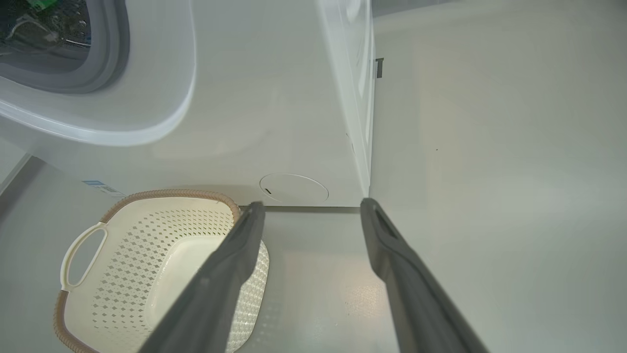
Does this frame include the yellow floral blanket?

nope

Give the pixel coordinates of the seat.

I can't see the seat here.

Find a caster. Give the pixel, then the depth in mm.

I'd need a view that shows the caster, and this one doesn't.

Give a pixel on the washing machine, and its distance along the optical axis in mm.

(275,122), 246 millimetres

